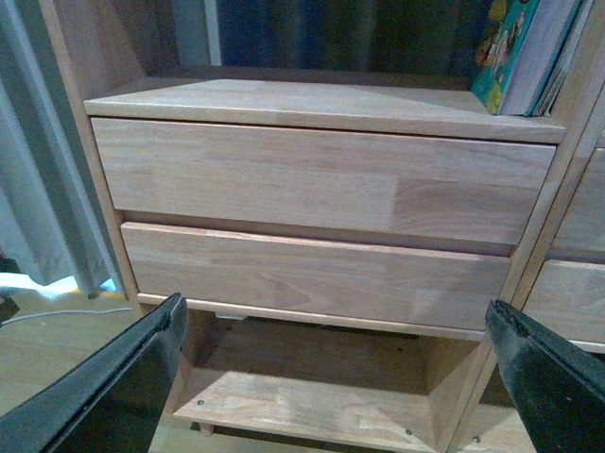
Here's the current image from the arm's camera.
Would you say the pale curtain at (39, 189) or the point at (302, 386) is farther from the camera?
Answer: That would be the pale curtain at (39, 189).
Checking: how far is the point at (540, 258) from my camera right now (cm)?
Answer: Its depth is about 47.6 centimeters.
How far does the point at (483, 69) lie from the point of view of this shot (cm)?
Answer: It's roughly 49.6 centimeters from the lens.
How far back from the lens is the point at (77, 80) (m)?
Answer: Around 0.445 meters.
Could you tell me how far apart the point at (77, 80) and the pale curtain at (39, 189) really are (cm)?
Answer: Estimated: 71.0 centimeters.
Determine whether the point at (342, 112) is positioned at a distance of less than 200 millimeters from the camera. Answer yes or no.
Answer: no
